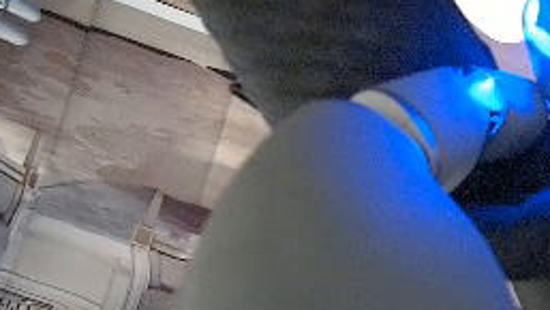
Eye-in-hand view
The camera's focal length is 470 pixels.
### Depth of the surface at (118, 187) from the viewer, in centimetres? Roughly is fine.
72 cm

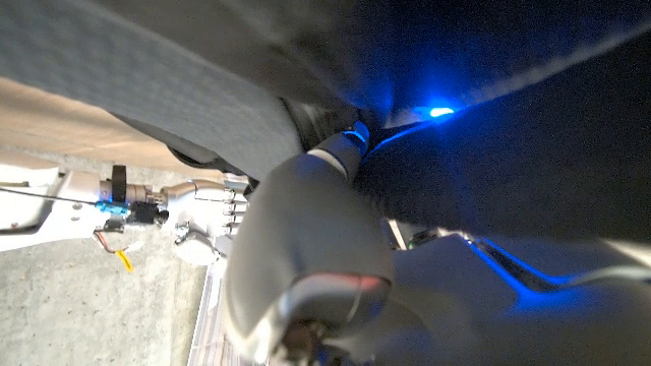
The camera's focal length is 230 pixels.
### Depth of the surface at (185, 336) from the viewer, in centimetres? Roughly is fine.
91 cm

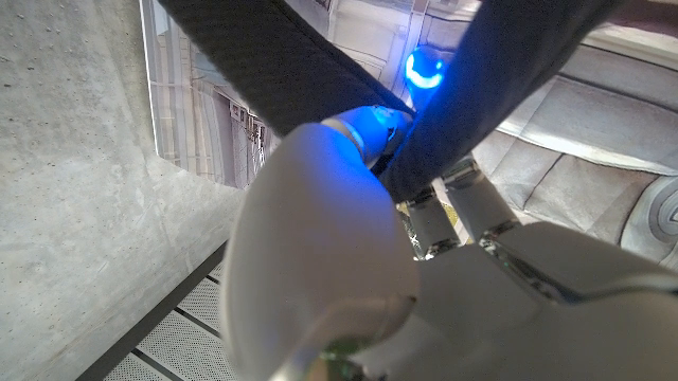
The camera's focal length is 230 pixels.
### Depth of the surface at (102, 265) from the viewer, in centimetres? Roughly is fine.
86 cm

